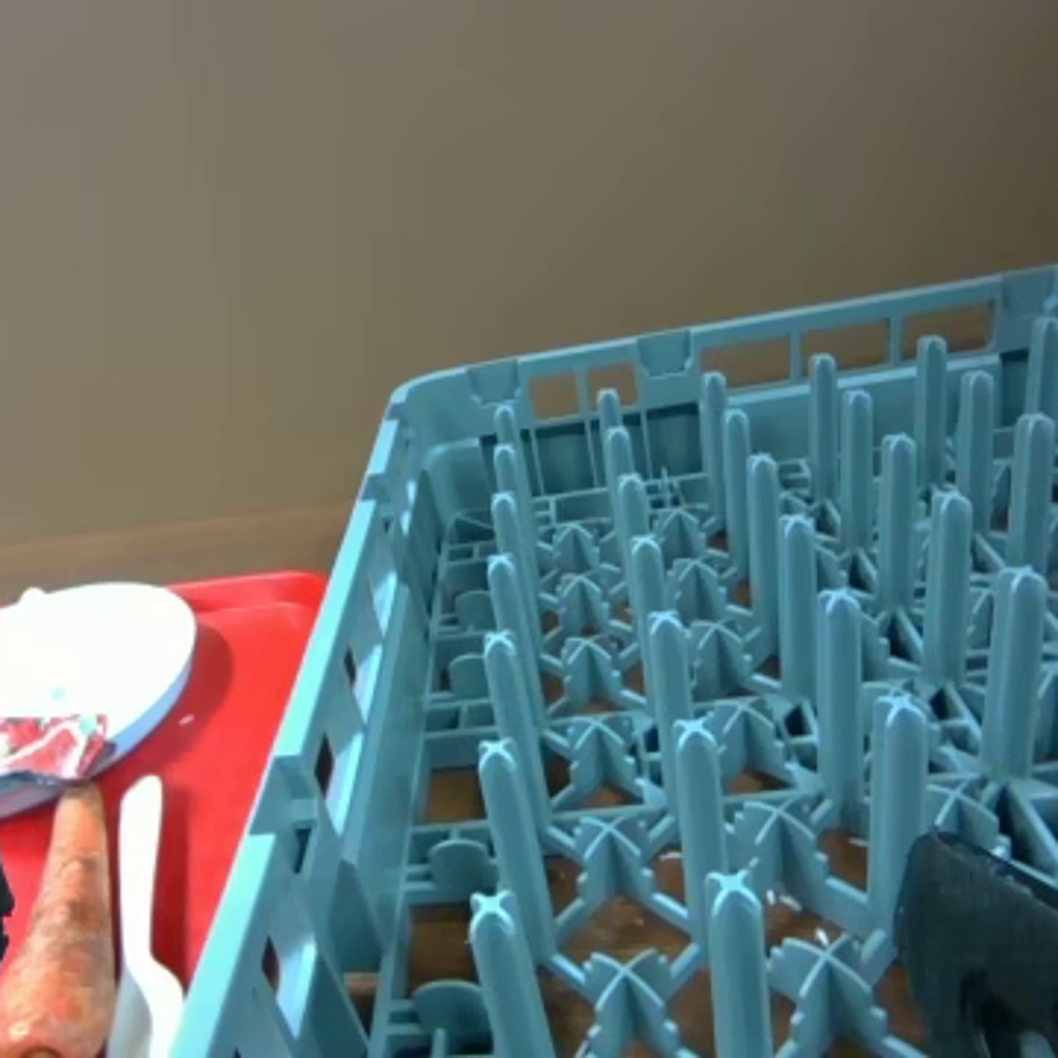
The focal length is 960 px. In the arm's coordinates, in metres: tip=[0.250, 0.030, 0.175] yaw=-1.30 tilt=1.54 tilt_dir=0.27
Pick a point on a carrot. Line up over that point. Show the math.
Carrot: pixel (60, 912)
Going straight down, the gripper lands: below the image
Gap right in the image ≈ -0.163 m
Gap up in the image ≈ 0.157 m
Image right, in the arm's axes = (cos(yaw), sin(yaw)) = (cos(-1.30), sin(-1.30)) = (0.267, -0.964)
Image up, in the arm's axes = (-sin(yaw), cos(yaw)) = (0.964, 0.267)
Move = gap right × image right + gap up × image up = -0.163 × (0.267, -0.964) + 0.157 × (0.964, 0.267) = (0.108, 0.199) m
Target = tip + move = (0.250, 0.030) + (0.108, 0.199) = (0.358, 0.229) m
Distance to move = √(0.108² + 0.199²) = 0.226 m
Lined up already (within 0.02 m)? 0.226 ≥ 0.02, so no
